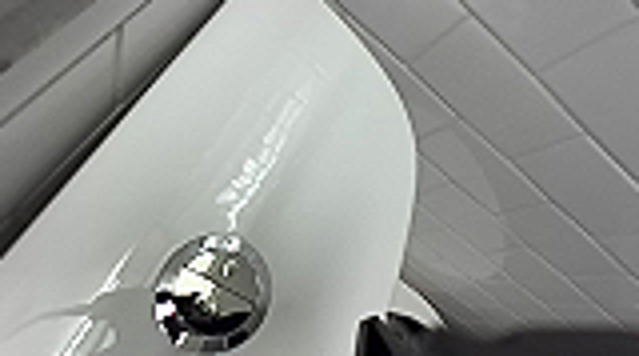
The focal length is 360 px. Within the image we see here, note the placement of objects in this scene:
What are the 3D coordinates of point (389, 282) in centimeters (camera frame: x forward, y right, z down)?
(23.9, 4.7, 7.0)

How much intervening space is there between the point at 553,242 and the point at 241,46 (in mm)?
437

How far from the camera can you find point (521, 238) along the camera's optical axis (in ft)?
1.539

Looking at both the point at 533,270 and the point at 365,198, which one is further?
the point at 533,270

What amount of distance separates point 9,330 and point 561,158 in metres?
0.424

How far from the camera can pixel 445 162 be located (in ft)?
1.386

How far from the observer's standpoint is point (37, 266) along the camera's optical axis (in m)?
0.160

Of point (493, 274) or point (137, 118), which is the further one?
point (493, 274)

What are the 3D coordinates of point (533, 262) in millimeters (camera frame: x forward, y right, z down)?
(501, 303, 119)

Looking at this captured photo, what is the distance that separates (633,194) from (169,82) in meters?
0.416

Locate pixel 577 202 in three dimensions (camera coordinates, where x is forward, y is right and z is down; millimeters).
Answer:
(378, 274, 26)

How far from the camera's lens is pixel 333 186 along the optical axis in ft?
0.805

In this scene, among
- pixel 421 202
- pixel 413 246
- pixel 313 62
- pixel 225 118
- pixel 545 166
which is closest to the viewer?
pixel 225 118

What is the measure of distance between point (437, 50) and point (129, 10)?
0.250 m

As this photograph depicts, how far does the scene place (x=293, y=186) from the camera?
0.757ft

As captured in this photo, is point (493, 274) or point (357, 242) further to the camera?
point (493, 274)

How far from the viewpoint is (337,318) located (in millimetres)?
213

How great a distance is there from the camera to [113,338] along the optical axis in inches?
6.41

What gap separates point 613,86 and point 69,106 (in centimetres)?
36.4

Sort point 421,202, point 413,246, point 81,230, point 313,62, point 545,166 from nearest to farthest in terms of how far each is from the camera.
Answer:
point 81,230, point 313,62, point 545,166, point 421,202, point 413,246

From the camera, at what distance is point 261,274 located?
20.1cm

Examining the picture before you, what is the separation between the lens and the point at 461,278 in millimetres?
638

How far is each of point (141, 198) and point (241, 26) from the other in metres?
0.139
